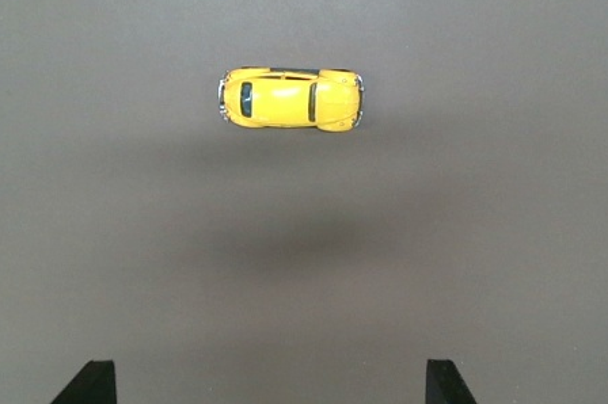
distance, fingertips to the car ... 9.7in
